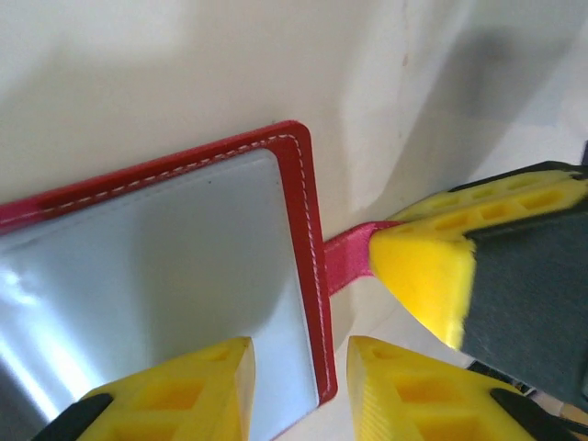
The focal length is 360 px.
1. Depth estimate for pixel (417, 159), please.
It's 5.2 in away.
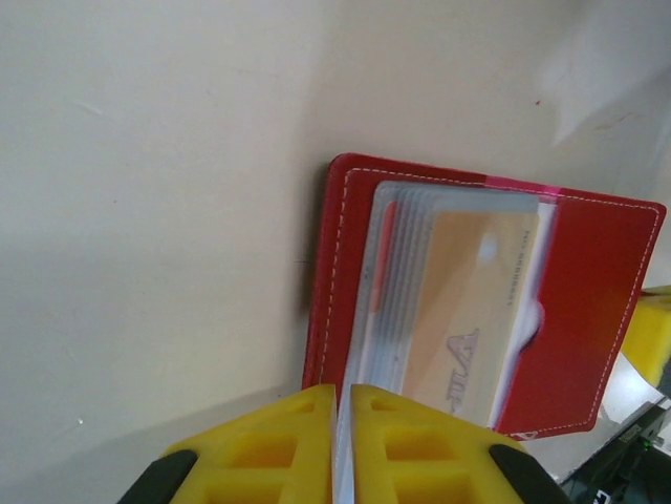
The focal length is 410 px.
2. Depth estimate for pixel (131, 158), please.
It's 2.6 in away.
